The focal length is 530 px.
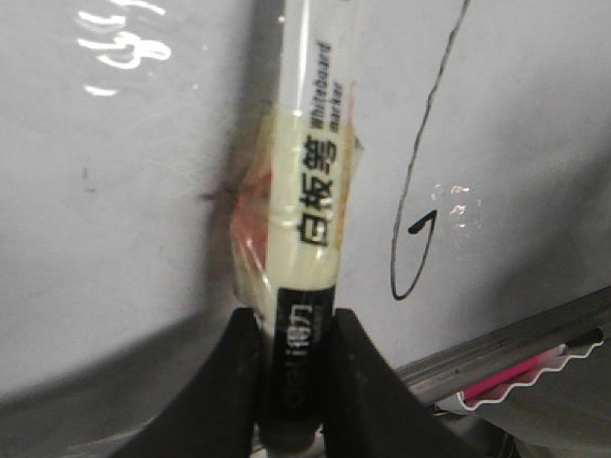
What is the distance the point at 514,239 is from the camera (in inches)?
8.03

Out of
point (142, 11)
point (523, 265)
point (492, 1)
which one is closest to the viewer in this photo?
point (142, 11)

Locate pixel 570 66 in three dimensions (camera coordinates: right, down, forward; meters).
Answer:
(0.087, -0.054, 0.175)

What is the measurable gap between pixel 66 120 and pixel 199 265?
0.047 meters

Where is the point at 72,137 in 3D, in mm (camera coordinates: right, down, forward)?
(-46, -18, 103)

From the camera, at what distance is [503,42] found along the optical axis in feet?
0.506

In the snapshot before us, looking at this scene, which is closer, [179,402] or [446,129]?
[179,402]

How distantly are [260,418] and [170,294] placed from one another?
41 millimetres

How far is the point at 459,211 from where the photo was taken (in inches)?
6.96

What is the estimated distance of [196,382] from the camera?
8.4 centimetres

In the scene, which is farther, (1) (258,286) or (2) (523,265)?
(2) (523,265)

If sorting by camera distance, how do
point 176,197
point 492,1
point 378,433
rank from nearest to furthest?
1. point 378,433
2. point 176,197
3. point 492,1

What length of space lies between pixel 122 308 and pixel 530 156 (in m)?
0.142

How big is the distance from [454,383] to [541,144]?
99 millimetres

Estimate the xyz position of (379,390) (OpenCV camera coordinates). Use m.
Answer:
(0.011, 0.025, 0.083)

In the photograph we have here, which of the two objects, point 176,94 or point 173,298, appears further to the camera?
point 173,298

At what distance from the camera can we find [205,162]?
120mm

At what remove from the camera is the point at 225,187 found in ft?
0.411

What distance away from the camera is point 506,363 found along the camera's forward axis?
24.5 centimetres

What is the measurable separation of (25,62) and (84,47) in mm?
11

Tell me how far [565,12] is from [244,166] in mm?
114

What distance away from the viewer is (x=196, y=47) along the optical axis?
107mm

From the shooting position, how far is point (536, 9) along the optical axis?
15.5 cm
